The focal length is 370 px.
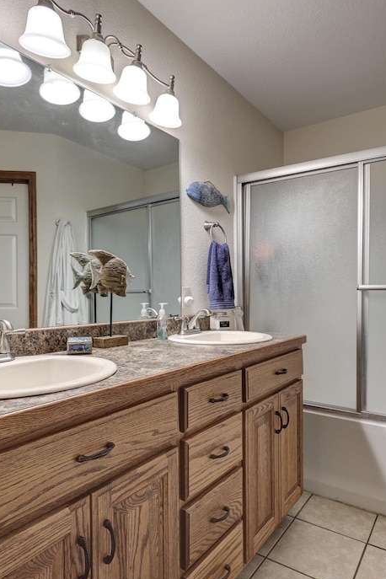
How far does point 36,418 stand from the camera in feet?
2.10

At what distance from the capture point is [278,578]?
54.9 inches

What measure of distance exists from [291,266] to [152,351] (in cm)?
118

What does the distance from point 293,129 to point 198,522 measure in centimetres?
276

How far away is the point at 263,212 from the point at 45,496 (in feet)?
6.41

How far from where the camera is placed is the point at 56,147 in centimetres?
137

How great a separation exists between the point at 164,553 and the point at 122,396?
1.50ft

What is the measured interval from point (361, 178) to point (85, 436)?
1.82 metres

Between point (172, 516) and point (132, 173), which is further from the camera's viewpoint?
point (132, 173)

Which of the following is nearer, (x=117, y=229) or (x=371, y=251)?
(x=117, y=229)

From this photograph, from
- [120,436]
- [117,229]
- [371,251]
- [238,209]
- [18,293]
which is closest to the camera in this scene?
[120,436]

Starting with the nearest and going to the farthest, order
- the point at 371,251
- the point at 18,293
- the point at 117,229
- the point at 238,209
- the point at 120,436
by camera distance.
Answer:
the point at 120,436 < the point at 18,293 < the point at 117,229 < the point at 371,251 < the point at 238,209

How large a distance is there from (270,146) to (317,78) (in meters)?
0.61

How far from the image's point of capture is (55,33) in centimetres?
120

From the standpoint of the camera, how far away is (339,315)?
1999 millimetres

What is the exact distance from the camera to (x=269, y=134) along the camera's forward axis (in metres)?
2.74

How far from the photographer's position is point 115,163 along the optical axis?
5.27ft

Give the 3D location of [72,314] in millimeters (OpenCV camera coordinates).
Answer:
(-445, 93, 1391)

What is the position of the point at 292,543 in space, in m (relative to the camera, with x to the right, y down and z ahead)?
(0.44, 1.11, 1.60)

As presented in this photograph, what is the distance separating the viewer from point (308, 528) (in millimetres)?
1706

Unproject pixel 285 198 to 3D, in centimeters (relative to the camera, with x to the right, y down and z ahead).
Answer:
(55, -54, 220)

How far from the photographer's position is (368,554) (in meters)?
1.52

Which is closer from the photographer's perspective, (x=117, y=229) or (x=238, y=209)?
(x=117, y=229)
